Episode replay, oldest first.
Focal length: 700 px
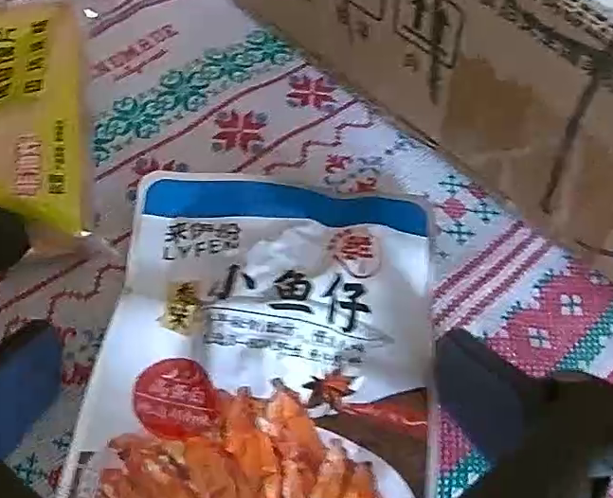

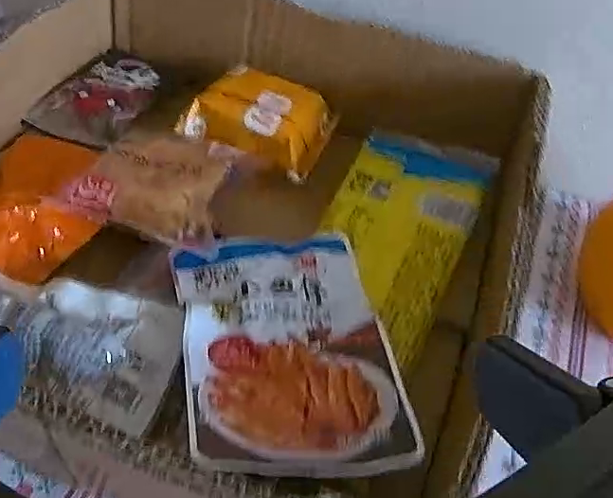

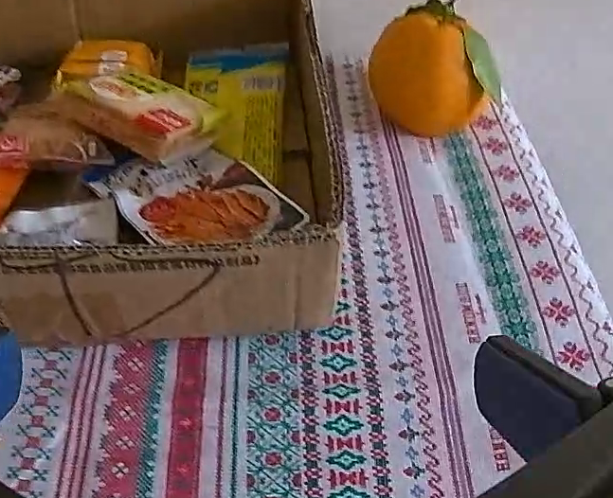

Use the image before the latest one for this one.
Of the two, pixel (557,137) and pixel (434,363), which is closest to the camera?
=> Should be pixel (434,363).
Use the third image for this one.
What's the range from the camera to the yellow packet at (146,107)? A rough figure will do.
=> Approximately 0.37 m.
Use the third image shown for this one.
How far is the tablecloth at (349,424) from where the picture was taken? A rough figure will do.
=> 0.31 m.
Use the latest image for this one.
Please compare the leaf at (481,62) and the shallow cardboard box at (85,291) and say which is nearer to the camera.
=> The shallow cardboard box sits closer.
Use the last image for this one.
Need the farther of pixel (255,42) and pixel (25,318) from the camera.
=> I think pixel (255,42).
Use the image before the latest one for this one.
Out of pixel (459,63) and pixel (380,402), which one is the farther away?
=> I'd go with pixel (459,63).
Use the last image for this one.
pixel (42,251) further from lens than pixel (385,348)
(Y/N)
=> N
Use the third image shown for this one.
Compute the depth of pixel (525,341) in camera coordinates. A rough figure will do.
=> I'd estimate 0.34 m.
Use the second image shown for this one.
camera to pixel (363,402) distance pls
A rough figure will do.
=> It's roughly 0.24 m from the lens.
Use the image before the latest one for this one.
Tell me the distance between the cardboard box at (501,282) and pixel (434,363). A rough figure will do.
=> The distance is about 0.05 m.
